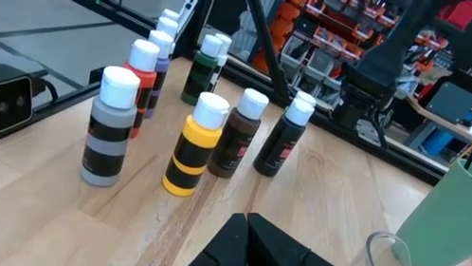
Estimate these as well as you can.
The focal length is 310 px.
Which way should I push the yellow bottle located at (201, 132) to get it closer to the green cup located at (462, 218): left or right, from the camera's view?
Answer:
Right
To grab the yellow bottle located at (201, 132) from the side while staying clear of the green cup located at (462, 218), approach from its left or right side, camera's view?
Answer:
Left
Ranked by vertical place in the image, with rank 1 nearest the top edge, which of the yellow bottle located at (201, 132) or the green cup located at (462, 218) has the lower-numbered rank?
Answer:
The yellow bottle
